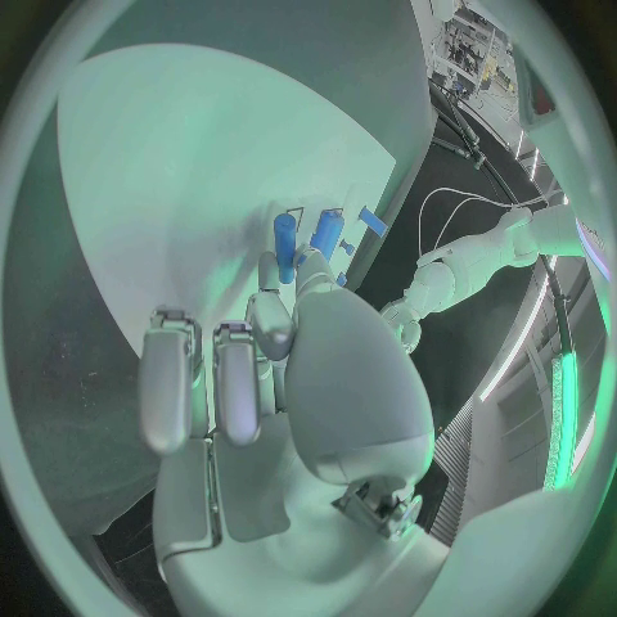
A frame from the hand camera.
Q1. From the camera's point of view, is the long blue block at pixel x=324, y=232 more than 3 inches away?
A1. yes

Q2. What's the distance between the spot at pixel x=383, y=255 and the long blue block at pixel x=324, y=232 in inches? A rough figure will do. Number only.
A2. 25

Q3. What is the distance between the camera and the spot at pixel x=270, y=217 in inches? A rough figure will do. Number only.
A3. 5

